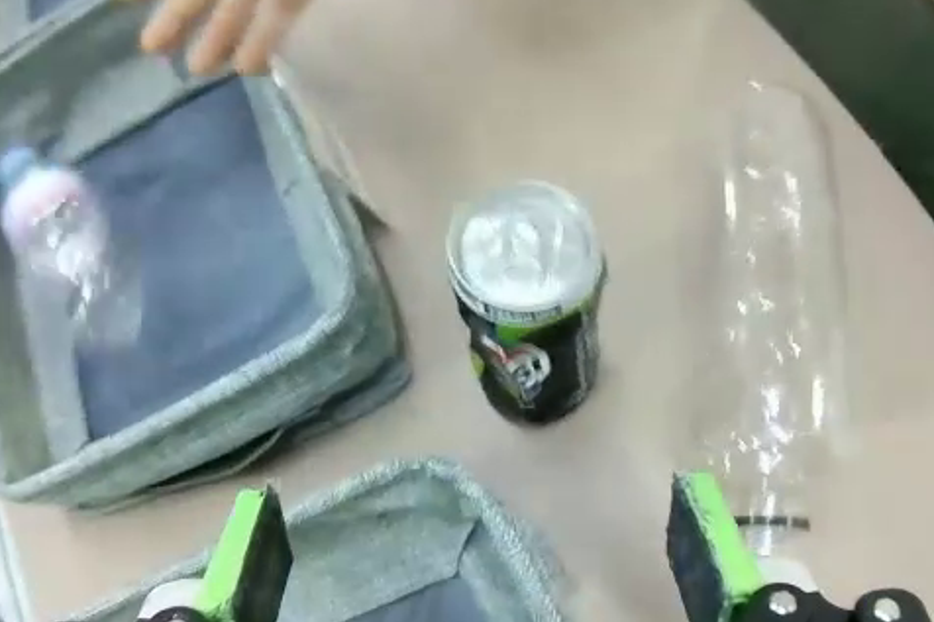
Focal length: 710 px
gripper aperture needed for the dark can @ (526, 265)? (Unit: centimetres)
roughly 5.3 cm
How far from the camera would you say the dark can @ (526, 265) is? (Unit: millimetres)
Estimated at 250 mm.
